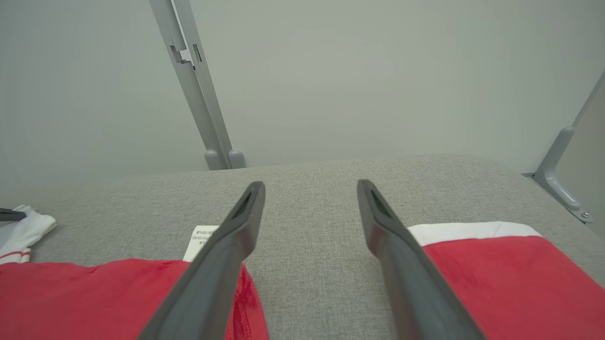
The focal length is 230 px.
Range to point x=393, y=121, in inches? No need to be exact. 24 inches
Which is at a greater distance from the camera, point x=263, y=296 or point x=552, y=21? point x=552, y=21
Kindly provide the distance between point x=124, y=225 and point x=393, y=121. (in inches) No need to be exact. 23 inches
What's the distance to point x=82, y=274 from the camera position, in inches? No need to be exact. 8 inches
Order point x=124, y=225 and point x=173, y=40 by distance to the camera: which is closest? point x=124, y=225
